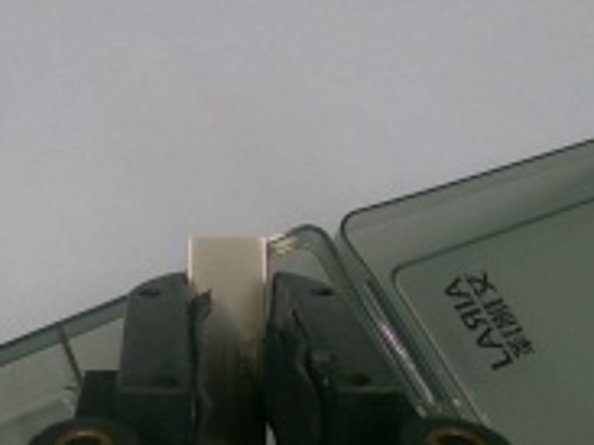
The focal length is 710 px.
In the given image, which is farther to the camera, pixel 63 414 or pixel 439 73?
pixel 439 73

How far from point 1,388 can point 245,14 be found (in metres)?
0.155

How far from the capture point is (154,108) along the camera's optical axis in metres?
0.231

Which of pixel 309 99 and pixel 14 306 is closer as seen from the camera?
pixel 14 306

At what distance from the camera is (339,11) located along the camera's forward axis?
0.875 ft

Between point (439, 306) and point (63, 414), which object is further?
point (439, 306)

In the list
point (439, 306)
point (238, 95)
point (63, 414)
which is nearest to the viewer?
point (63, 414)

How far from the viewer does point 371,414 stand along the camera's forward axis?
0.069 meters

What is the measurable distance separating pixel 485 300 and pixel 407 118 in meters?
0.073

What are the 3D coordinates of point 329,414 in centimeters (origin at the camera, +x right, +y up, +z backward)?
(0.3, -1.9, -6.9)

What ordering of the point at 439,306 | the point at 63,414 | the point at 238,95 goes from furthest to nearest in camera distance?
the point at 238,95, the point at 439,306, the point at 63,414

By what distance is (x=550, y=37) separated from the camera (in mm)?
276

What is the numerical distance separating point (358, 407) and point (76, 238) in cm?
15.1

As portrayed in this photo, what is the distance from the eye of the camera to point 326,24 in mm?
262

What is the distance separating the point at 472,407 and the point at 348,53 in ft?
0.428

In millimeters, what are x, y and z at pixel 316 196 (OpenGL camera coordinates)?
(5, 8, -224)

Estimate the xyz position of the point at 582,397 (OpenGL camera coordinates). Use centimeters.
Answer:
(7.3, -4.6, -19.5)

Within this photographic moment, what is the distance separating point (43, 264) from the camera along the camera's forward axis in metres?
0.195

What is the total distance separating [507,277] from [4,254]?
142 mm

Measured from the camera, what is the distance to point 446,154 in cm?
24.1

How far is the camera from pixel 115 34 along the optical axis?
0.244 meters

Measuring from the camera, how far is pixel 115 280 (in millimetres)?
197

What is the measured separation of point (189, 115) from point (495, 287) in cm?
10.7
